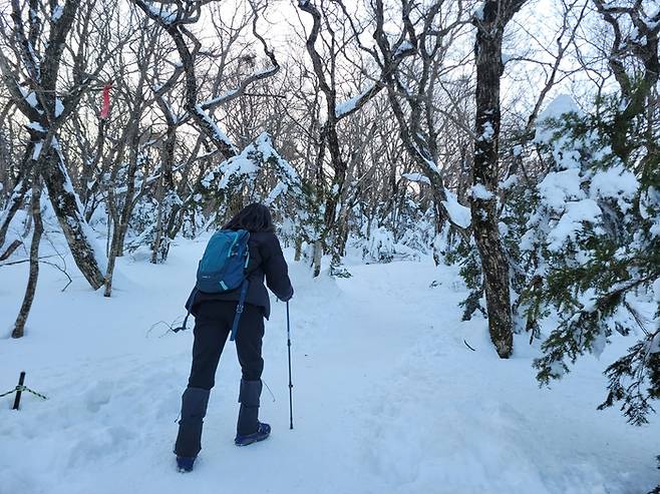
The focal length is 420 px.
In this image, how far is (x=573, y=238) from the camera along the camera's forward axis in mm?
4613

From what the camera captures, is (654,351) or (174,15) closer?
(654,351)

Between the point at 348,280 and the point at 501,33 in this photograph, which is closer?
the point at 501,33

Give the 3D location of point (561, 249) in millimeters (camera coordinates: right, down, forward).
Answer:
(2547, 22, 4656)

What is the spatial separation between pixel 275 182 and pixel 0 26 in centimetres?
534

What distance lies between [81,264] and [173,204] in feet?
17.0

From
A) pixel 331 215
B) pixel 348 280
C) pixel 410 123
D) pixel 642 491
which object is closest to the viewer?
pixel 642 491

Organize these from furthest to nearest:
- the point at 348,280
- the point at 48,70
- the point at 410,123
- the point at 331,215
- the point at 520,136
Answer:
the point at 348,280, the point at 331,215, the point at 410,123, the point at 48,70, the point at 520,136

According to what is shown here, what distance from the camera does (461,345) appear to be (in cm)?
595

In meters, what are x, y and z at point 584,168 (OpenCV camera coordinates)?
(3.02, -0.93, 5.02)

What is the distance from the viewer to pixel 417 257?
68.4 feet

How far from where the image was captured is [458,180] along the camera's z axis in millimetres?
20578

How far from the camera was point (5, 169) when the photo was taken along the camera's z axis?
12.8m

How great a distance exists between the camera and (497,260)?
208 inches

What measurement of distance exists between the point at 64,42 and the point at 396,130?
1605 cm

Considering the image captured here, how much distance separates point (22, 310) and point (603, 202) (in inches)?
255

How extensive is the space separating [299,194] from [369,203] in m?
18.7

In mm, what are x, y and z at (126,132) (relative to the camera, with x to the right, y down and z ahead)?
(-3175, -1787, 6605)

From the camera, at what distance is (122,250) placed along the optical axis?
13.1 metres

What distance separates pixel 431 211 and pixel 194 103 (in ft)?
55.4

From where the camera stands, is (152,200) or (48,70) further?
(152,200)

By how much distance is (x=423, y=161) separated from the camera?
20.9ft

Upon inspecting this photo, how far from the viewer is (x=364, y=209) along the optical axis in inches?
1038
